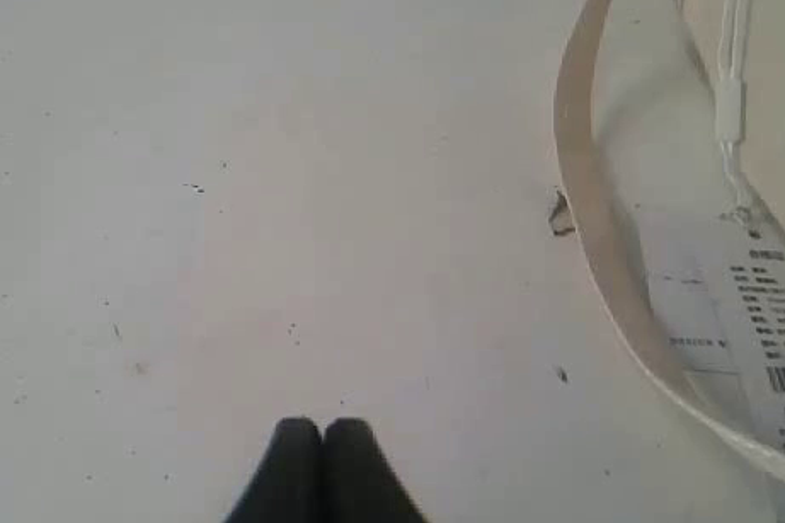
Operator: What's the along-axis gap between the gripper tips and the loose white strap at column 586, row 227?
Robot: 0.174 metres
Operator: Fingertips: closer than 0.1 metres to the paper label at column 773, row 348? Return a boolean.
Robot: False
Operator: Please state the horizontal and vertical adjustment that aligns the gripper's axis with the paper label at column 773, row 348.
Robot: Right by 0.141 metres / down by 0.046 metres
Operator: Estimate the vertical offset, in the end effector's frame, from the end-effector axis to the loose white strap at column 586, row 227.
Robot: Down by 0.020 metres
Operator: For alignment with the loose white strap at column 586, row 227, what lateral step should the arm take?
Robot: Right by 0.093 metres
